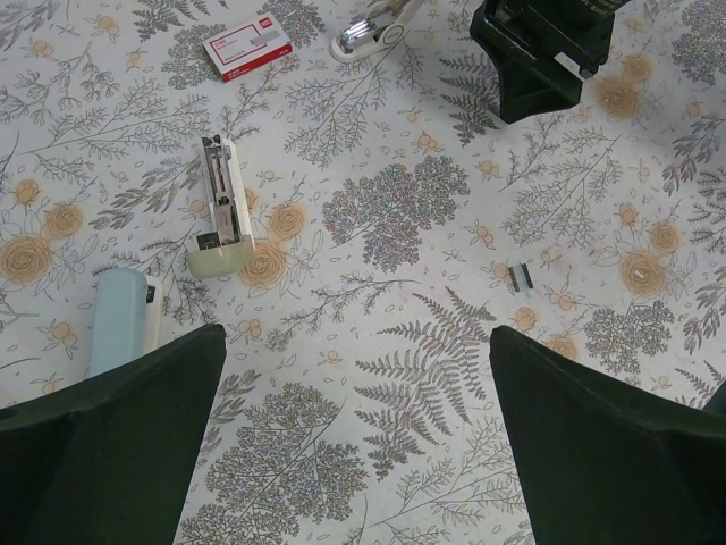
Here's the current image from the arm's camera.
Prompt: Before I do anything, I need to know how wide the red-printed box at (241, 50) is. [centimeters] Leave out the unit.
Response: 3.9

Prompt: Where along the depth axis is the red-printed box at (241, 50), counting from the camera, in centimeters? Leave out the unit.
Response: 37.9

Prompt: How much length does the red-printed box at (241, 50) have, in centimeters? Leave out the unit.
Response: 6.7

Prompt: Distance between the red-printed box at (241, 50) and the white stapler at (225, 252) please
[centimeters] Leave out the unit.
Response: 20.5

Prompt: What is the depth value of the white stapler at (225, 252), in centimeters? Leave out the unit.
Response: 28.4

